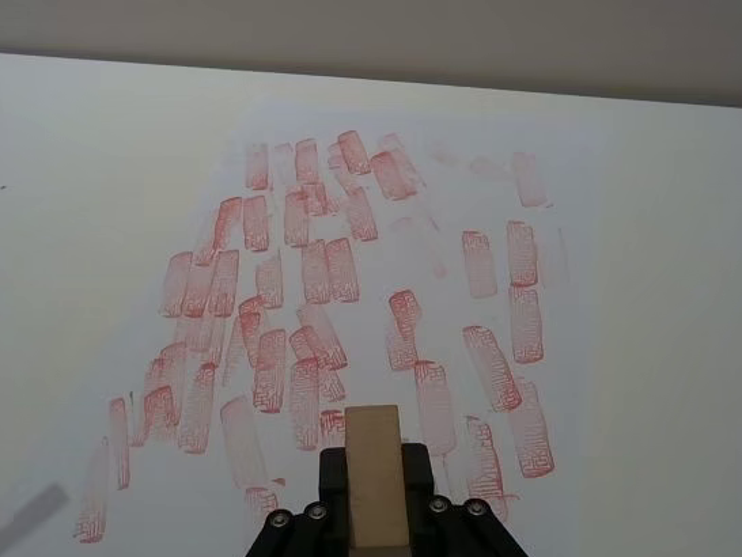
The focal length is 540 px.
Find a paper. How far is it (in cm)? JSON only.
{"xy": [378, 258], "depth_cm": 26.1}
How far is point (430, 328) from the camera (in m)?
0.236
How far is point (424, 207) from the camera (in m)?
0.277
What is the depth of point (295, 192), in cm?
29.4
